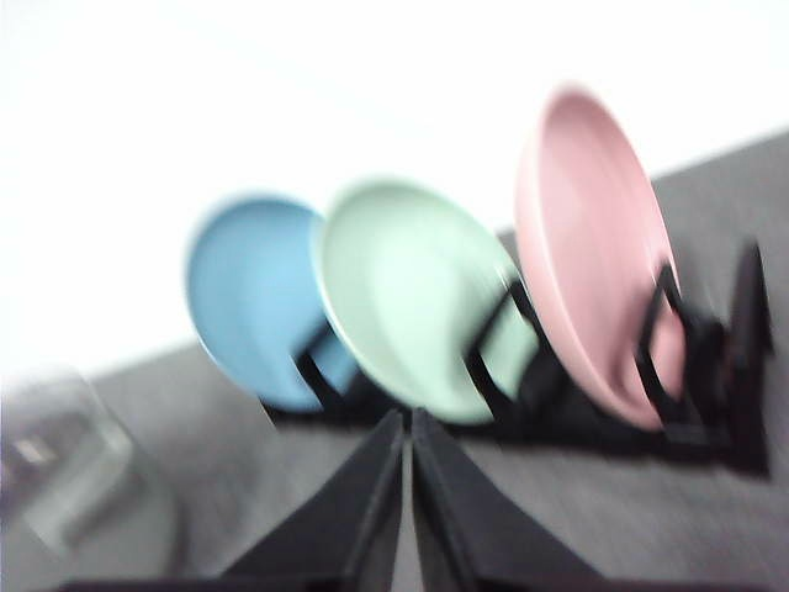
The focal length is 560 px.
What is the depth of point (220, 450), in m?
0.528
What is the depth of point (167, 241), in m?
0.793
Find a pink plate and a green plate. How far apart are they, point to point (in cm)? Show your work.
Pink plate: pixel (593, 239), depth ≈ 38.5 cm
Green plate: pixel (412, 271), depth ≈ 45.6 cm
Gap across the image ≈ 12.6 cm
Depth gap = 45.6 − 38.5 = 7.1 cm
Distance = √(gap across the image² + depth gap²) = √(12.6² + 7.1²) = 14.5 cm
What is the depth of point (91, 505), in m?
0.324
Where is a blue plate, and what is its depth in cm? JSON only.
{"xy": [255, 307], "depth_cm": 51.3}
